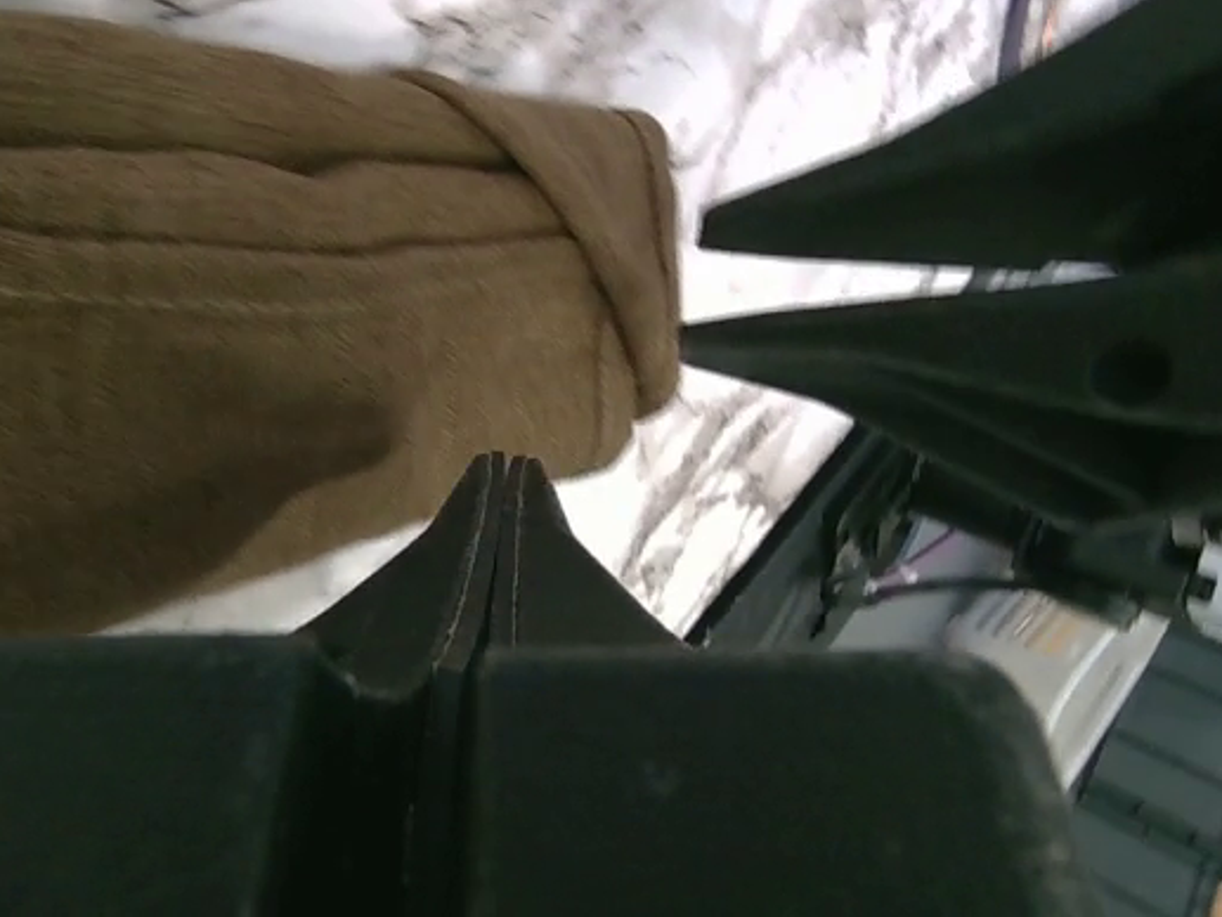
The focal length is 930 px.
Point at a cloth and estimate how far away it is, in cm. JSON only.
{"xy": [159, 320], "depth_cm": 12.0}
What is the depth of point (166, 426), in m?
0.126
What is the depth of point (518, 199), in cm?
16.9
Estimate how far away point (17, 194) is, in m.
0.105
